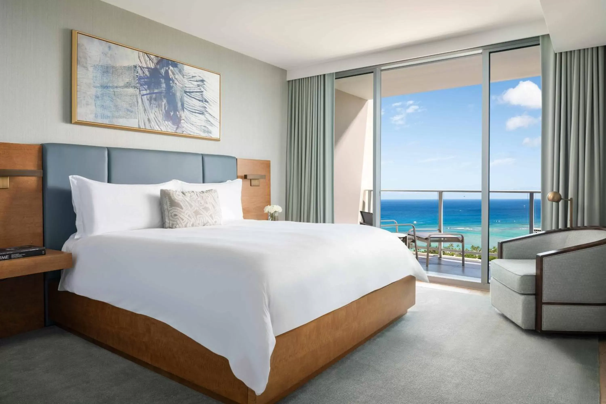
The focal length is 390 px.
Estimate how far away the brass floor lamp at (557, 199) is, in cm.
340.4
